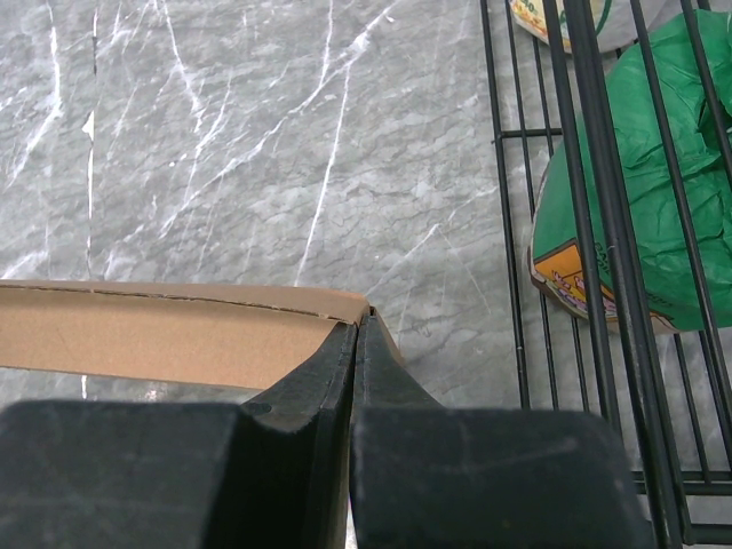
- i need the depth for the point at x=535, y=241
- 24.0 cm from the camera.
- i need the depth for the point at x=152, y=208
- 33.6 cm from the camera.
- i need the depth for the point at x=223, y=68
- 36.6 cm from the camera.
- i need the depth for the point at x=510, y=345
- 27.3 cm from the camera.
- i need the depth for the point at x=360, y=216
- 31.1 cm from the camera.
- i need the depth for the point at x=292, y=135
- 33.8 cm from the camera.
